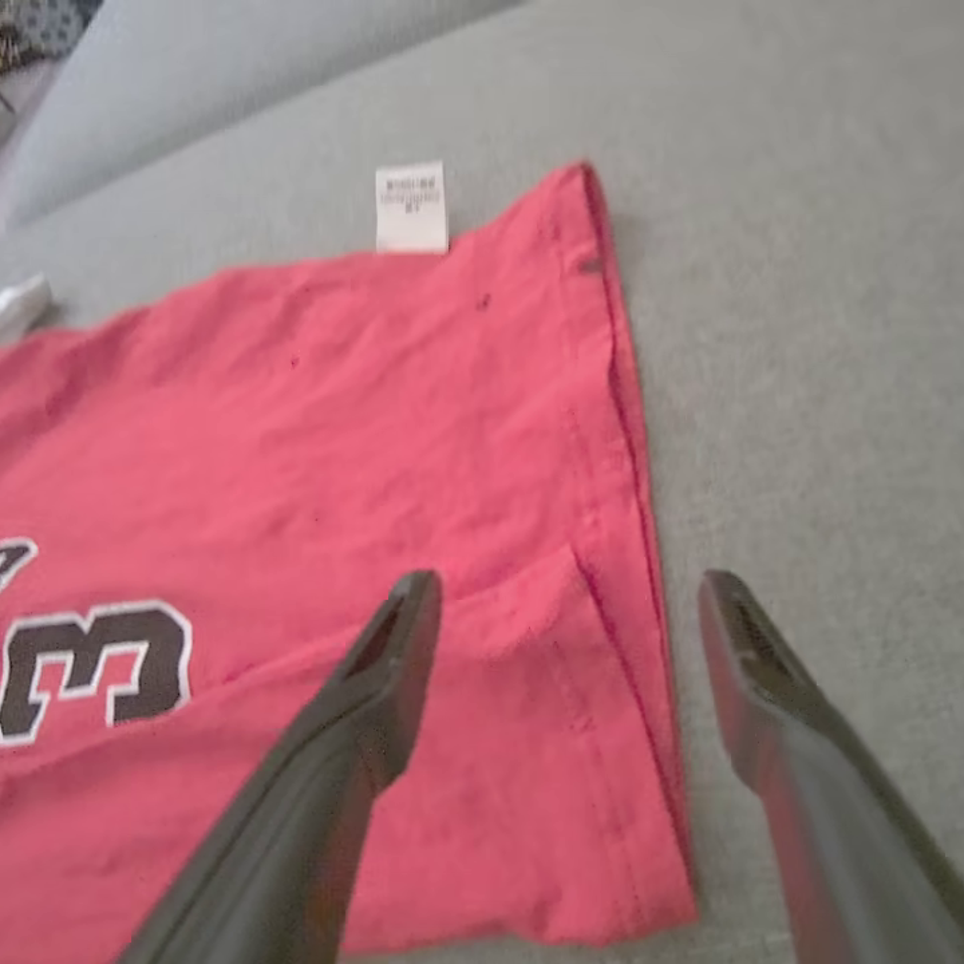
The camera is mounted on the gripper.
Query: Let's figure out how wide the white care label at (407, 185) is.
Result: 2.7 cm
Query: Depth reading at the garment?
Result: 22.9 cm
